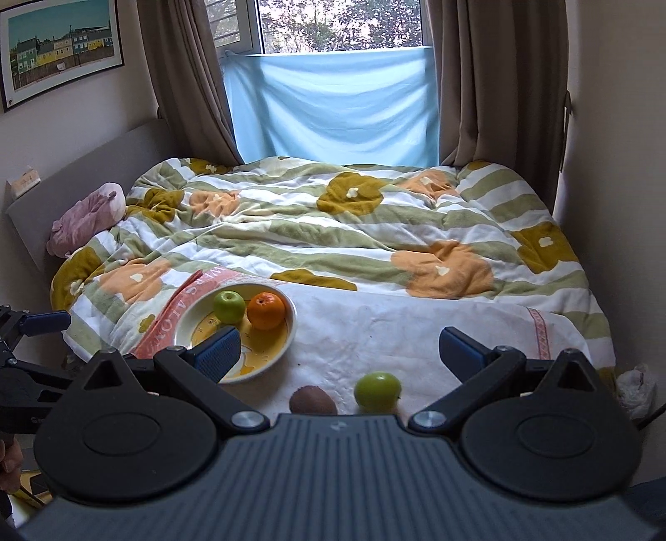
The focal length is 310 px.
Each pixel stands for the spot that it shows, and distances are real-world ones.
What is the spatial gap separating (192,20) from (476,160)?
1581 mm

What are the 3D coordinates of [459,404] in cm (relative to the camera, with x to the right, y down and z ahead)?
(2.8, 3.4, 6.2)

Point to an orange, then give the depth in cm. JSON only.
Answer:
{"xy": [267, 310], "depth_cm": 44.4}

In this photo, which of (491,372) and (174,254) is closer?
(491,372)

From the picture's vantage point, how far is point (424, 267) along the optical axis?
0.806 m

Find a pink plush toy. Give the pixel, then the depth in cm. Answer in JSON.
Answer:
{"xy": [88, 217], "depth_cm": 93.7}

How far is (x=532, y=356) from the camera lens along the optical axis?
1.211ft

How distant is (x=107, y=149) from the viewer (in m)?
1.133

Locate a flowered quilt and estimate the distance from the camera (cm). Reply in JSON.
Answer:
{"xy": [354, 233], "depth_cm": 97.2}

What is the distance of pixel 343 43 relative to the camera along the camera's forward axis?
4.297 ft

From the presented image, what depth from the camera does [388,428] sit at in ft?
0.178

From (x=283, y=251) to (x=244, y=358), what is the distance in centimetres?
57.0

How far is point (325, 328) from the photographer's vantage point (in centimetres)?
46.4

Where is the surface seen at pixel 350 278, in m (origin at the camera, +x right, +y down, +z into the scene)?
(0.036, 0.058, 0.824)

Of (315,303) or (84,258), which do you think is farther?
(84,258)

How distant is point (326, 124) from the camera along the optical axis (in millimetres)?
1563

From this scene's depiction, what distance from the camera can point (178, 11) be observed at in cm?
108.2

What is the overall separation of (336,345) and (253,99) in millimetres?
1582

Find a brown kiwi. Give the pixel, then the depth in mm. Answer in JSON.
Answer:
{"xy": [313, 400], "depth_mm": 333}

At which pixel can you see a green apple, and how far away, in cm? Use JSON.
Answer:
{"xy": [229, 307], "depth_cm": 45.5}

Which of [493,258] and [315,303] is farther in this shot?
[493,258]

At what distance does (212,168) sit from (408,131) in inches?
42.05
